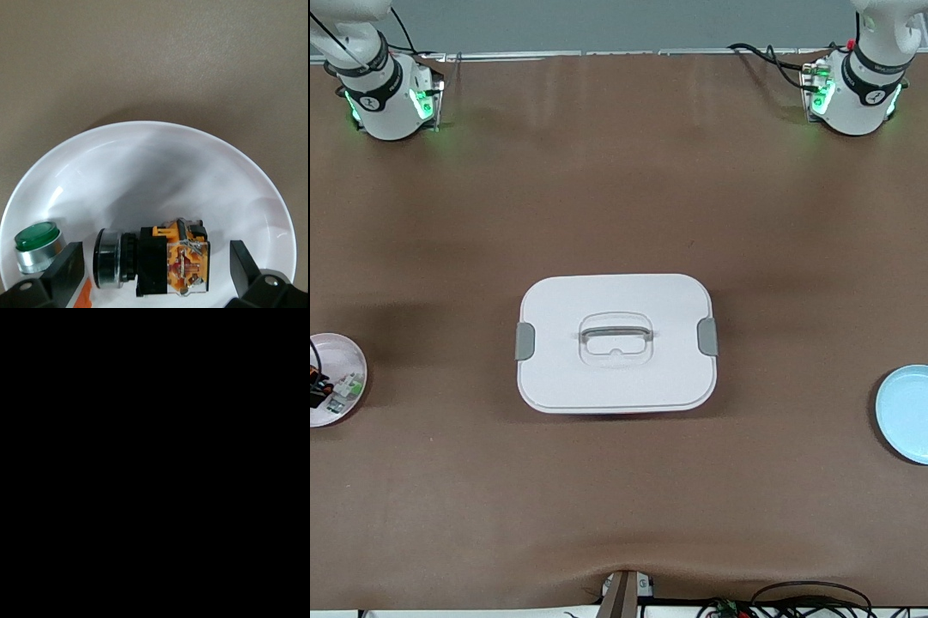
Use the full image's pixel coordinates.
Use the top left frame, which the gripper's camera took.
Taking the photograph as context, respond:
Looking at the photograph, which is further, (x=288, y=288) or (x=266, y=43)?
(x=266, y=43)

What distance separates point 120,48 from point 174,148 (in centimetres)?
6.8

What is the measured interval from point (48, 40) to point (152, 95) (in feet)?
0.228

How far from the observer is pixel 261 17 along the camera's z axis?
0.141 m

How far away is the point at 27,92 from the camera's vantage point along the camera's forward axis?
160mm

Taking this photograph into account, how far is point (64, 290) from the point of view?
0.418 feet

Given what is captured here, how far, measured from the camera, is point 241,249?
5.13 inches

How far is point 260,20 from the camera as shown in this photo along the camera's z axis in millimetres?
141

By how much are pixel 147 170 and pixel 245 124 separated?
7.0cm

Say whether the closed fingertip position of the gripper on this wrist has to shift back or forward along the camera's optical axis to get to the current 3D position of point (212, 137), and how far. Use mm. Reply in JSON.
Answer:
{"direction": "back", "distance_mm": 19}

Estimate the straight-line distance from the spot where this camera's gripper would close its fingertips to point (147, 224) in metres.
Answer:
0.016

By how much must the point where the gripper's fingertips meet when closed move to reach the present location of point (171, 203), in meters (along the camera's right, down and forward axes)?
(0.010, -0.027, 0.004)

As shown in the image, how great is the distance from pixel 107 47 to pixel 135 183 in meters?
0.086

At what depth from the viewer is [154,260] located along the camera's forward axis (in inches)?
5.77

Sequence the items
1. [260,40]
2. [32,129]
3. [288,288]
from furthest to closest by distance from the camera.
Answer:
[32,129], [260,40], [288,288]

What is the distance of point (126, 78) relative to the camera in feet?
0.506

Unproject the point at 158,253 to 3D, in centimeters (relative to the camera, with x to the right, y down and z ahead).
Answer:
(0.3, 5.9, 14.7)

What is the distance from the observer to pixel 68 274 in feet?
0.433

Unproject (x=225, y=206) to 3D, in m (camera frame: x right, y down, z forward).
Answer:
(0.049, 0.035, 0.164)

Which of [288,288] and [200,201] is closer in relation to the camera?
[288,288]

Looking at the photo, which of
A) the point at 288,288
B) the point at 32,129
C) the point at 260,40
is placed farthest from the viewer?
the point at 32,129

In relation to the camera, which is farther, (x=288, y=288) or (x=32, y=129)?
(x=32, y=129)

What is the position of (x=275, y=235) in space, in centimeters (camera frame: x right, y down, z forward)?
(8.0, 5.4, 15.7)

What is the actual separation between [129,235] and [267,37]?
0.484 feet

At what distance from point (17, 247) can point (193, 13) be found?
0.172m

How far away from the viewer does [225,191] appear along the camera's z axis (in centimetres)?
16.1

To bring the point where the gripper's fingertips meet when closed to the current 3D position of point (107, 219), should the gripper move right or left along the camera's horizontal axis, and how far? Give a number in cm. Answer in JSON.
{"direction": "left", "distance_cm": 3.3}
